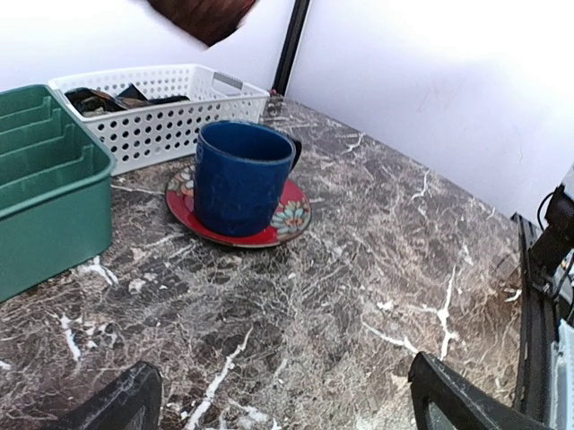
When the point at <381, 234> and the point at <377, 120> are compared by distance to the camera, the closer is the point at <381, 234>.
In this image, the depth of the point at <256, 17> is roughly 65.0 centimeters.
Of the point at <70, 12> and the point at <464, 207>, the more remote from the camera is the point at <464, 207>.
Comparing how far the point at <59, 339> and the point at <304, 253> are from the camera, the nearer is the point at <59, 339>.
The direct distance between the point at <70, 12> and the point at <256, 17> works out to 45.2 centimeters.
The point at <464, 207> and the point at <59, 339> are 61.1 centimeters apart.
